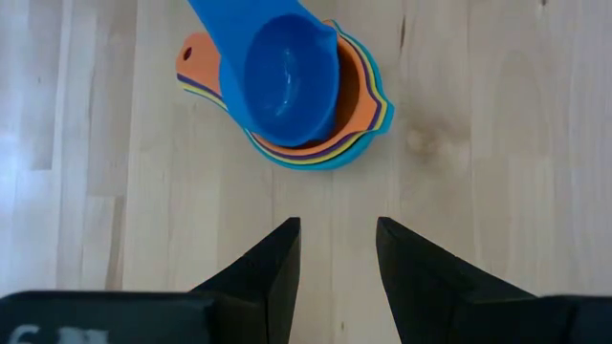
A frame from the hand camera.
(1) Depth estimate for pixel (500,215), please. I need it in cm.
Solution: The distance between the lens and pixel (500,215) is 20.0 cm.
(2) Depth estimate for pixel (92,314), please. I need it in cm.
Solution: The distance between the lens and pixel (92,314) is 3.6 cm.
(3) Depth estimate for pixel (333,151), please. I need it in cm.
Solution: The distance between the lens and pixel (333,151) is 17.1 cm.
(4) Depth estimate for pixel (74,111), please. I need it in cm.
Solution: The distance between the lens and pixel (74,111) is 30.0 cm.
